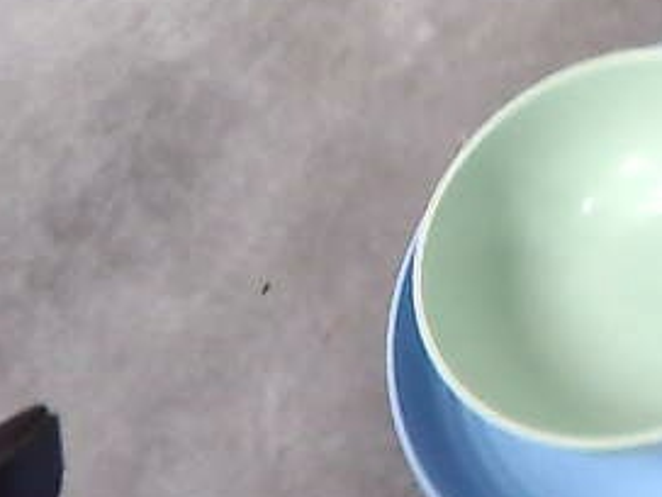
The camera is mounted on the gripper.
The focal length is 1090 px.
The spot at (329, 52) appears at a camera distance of 520 millimetres.
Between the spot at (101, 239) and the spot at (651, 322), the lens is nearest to the spot at (651, 322).
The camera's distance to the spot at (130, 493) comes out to 452 millimetres.
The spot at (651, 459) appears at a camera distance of 340 millimetres.
